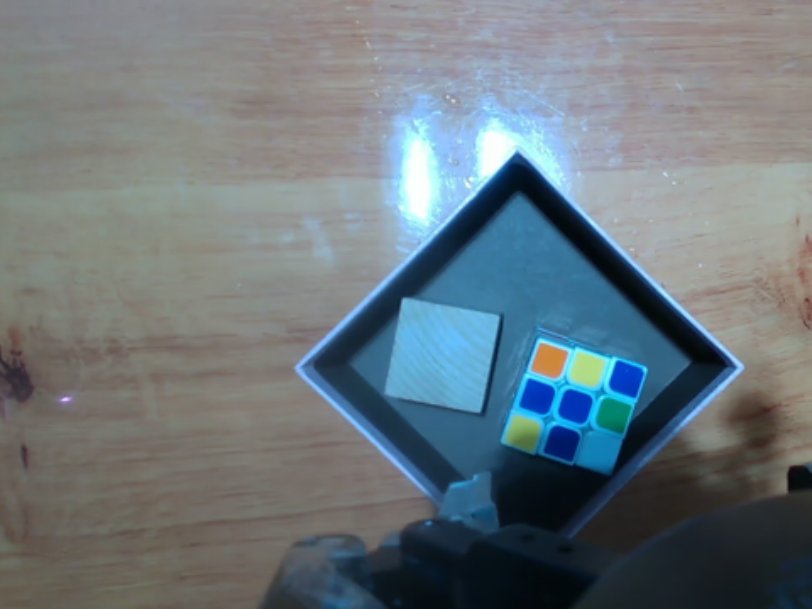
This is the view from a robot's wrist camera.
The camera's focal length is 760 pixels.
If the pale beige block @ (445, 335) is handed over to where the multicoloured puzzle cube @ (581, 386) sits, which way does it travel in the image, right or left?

Right.

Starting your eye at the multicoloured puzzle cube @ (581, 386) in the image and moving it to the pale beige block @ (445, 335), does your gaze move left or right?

Left.

